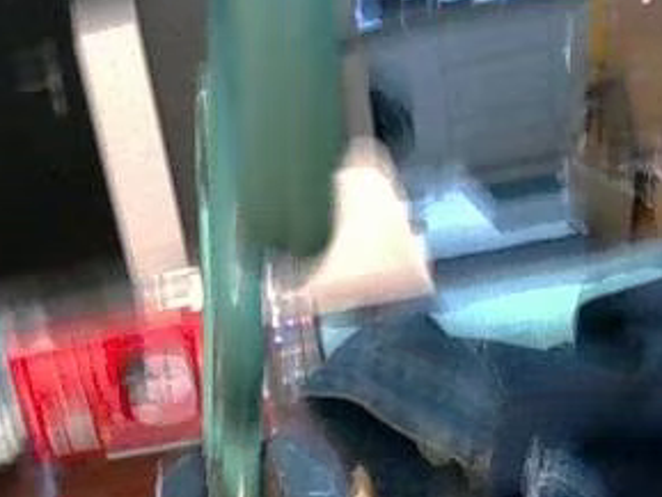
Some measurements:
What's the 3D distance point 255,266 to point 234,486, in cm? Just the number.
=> 2.2
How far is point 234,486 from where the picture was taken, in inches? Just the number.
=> 3.5
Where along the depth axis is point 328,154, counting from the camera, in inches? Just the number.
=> 3.2
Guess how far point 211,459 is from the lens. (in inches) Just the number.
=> 3.6
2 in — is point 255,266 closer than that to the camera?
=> No
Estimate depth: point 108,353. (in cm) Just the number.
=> 61.3
